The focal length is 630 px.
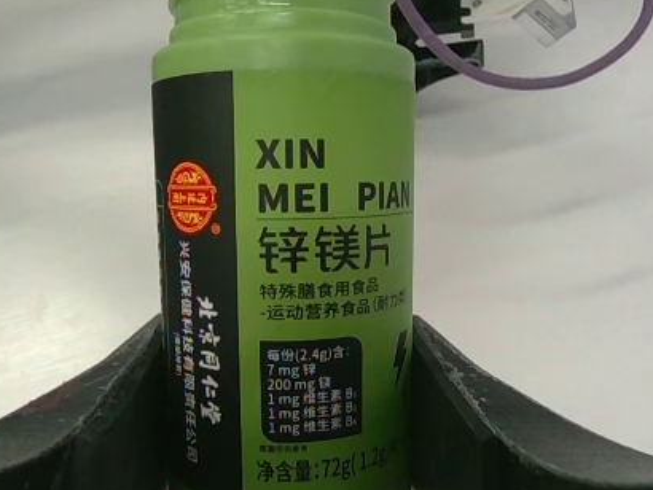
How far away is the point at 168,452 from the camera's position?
4.68 inches

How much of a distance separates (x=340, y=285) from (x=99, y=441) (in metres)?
0.044

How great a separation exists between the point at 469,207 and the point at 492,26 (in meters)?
0.136

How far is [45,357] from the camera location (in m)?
0.406

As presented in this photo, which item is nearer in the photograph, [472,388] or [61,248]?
[472,388]

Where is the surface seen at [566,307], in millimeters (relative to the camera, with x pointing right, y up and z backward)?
(169, -45, -445)

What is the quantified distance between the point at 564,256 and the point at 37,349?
37.9 cm

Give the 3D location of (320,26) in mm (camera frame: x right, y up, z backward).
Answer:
(-1, 36, -101)

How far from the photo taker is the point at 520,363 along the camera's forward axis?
421 millimetres

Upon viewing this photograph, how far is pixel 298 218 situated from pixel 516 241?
1.313 feet

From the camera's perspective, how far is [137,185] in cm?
48.3

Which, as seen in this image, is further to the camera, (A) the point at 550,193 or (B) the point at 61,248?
(A) the point at 550,193

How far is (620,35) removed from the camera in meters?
0.599

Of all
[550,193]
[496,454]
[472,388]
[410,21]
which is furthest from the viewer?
[550,193]

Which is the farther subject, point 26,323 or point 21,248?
point 21,248

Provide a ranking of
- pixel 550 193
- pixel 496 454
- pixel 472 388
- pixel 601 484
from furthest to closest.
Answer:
pixel 550 193 → pixel 472 388 → pixel 496 454 → pixel 601 484

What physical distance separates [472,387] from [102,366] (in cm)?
6.3

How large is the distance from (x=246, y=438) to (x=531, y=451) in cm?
4.9

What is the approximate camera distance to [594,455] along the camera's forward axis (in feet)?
0.241

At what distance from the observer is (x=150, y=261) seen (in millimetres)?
448

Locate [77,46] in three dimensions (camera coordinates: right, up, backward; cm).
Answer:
(-22.7, 18.1, -56.1)

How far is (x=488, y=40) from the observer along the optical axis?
0.588 m

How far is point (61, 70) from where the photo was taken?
0.545m
